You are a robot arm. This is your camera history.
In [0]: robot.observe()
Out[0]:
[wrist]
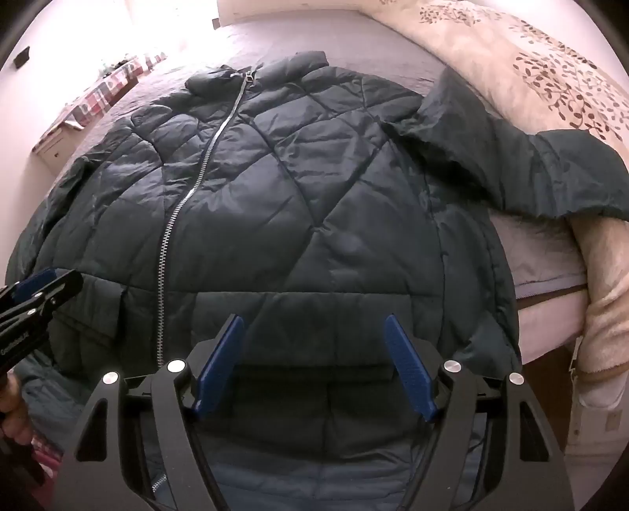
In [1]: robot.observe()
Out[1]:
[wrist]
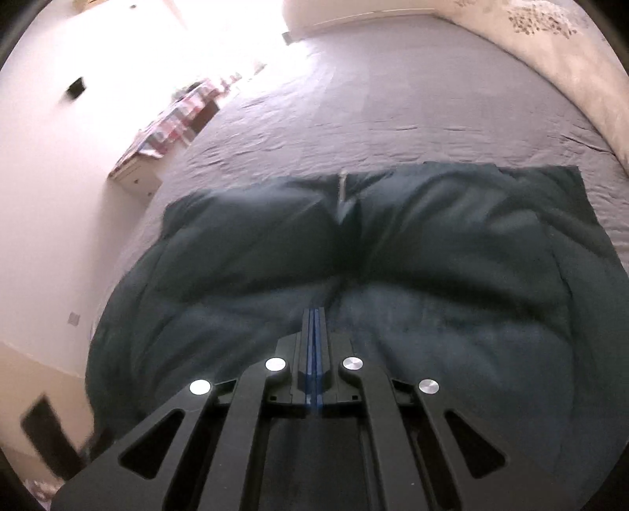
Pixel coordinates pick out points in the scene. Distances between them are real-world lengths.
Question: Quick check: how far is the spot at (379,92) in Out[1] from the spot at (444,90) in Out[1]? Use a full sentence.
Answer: Taking depth into account, the spot at (379,92) in Out[1] and the spot at (444,90) in Out[1] are 12.4 cm apart.

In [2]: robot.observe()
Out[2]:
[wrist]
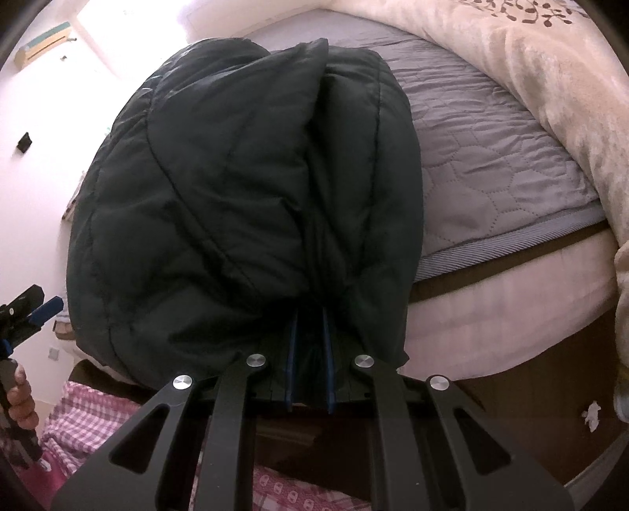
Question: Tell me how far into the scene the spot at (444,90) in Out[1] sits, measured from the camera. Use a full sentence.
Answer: Relative to the camera, the spot at (444,90) in Out[1] sits at a depth of 31.0 cm.

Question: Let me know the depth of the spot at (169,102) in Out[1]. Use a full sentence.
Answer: Along the camera's viewing axis, the spot at (169,102) in Out[1] is 155.1 cm out.

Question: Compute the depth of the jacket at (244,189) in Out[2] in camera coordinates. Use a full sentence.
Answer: Judging by eye, the jacket at (244,189) in Out[2] is 9.1 cm from the camera.

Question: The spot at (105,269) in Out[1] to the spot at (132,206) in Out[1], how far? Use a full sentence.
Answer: In the real scene, the spot at (105,269) in Out[1] and the spot at (132,206) in Out[1] are separated by 48.7 cm, point to point.

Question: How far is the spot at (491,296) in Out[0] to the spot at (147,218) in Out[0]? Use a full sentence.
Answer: The spot at (147,218) in Out[0] lies at a distance from the spot at (491,296) in Out[0] of about 29.0 cm.

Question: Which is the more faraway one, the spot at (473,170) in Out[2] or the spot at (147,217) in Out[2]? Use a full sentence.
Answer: For the spot at (473,170) in Out[2] versus the spot at (147,217) in Out[2], the deeper object is the spot at (473,170) in Out[2].

